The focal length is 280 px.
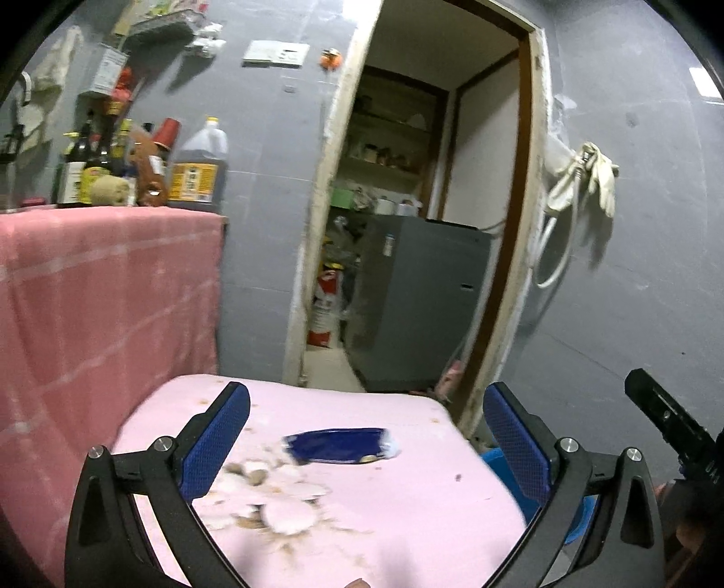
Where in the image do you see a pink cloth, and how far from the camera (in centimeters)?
[407, 511], 22.2 centimeters

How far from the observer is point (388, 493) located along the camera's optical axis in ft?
0.81

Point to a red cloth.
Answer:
(104, 308)

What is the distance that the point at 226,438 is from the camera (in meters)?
0.08

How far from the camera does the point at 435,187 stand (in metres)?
1.89

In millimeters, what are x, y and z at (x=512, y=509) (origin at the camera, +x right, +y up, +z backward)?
(175, -241, -222)

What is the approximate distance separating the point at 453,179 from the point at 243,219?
5.148 ft

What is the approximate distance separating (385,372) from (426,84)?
2185 millimetres

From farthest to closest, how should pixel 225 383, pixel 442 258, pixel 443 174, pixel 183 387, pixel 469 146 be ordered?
1. pixel 443 174
2. pixel 469 146
3. pixel 442 258
4. pixel 225 383
5. pixel 183 387

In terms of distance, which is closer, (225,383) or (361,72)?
(225,383)

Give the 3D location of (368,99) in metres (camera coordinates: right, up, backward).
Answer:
(0.035, 1.570, -1.702)

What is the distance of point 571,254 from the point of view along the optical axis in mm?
759

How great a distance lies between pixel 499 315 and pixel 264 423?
0.89 metres

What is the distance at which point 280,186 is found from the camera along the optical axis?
2.104ft

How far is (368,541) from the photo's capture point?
0.588 ft

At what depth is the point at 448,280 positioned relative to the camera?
1.23m

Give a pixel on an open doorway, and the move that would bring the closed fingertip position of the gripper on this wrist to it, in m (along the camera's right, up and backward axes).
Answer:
(421, 226), offset (0.244, 0.361, -0.990)

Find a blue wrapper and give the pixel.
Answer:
(337, 446)

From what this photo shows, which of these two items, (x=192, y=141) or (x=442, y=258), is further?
(x=442, y=258)

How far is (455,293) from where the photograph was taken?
4.137ft

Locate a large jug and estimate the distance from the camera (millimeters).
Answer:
(199, 168), 505 millimeters

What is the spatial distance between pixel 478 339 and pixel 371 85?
199.2 cm

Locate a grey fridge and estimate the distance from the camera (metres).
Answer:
[421,303], 1.225 metres
